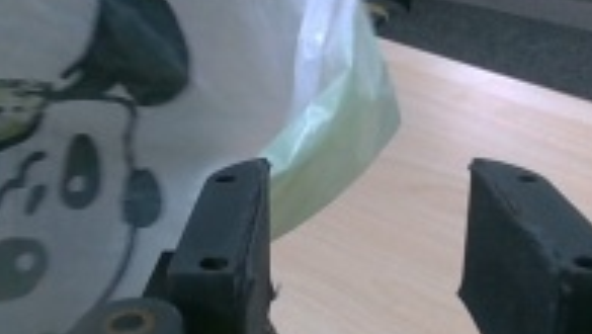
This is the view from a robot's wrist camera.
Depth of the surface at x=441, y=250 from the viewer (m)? About 0.343 m.
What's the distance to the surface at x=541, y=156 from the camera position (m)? About 0.377 m.
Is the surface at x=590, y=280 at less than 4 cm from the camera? No.
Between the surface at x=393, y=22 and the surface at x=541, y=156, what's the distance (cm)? About 139.4 cm.
